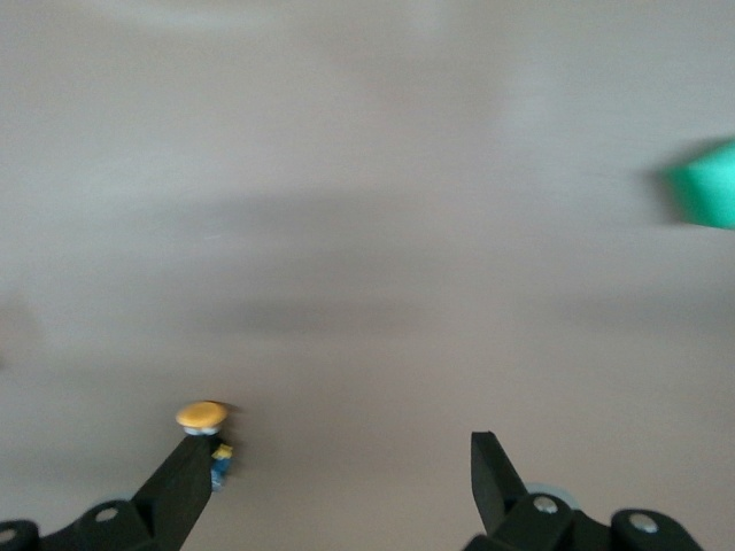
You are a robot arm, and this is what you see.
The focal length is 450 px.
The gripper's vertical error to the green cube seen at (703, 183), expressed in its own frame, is 0.106 m up.
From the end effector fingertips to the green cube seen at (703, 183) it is 0.290 m.
